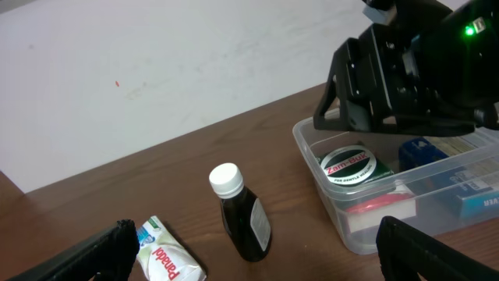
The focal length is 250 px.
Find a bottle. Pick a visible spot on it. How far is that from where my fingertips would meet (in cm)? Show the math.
Where the fingertips would meet: at (248, 230), depth: about 9.5 cm
Bottle: at (246, 225), depth: about 25.3 cm
Ahead = object depth - fingertip depth = 25.3 - 9.5 = 15.8 cm
Right of the fingertips: about -0.4 cm
Down from the fingertips: about 5.0 cm
Straight-line distance = sqrt(ahead^2 + right^2 + down^2) = sqrt(15.8^2 + (-0.4)^2 + 5.0^2) = 16.6 cm
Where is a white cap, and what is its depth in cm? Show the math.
Position in the image: (226, 176)
Edges: (219, 165), (234, 195)
Size in pixels = sqrt((234 - 219)^2 + (195 - 165)^2) = 34 px
Actual size: about 3.3 cm
Distance = focal length * actual size / size in pixels = 250 * 3.3 / 34 = 24.3 cm
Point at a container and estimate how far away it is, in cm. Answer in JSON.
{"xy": [437, 219], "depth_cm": 22.7}
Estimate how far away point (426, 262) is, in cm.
6.9
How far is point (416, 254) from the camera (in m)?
0.072
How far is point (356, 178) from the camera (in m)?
0.246
